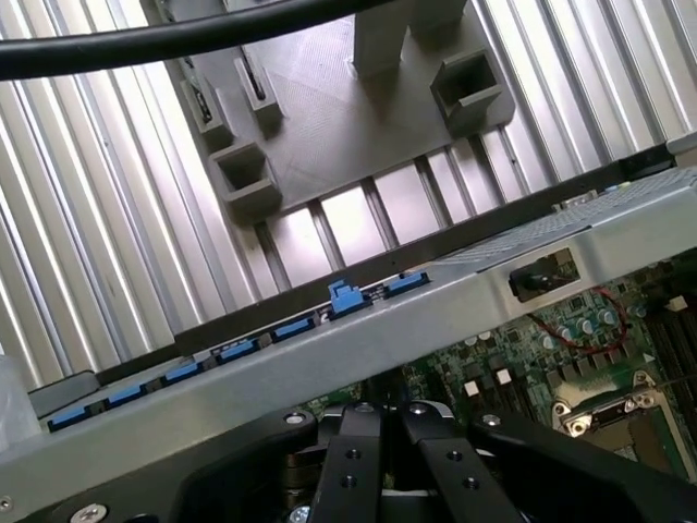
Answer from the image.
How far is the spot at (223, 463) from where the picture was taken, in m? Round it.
About 0.09 metres.
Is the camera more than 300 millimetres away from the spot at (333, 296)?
No.
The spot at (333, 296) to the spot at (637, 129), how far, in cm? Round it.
About 28 centimetres.
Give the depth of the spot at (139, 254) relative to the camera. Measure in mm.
About 307 millimetres.
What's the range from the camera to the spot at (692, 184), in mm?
About 130 millimetres.
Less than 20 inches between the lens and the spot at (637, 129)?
Yes.
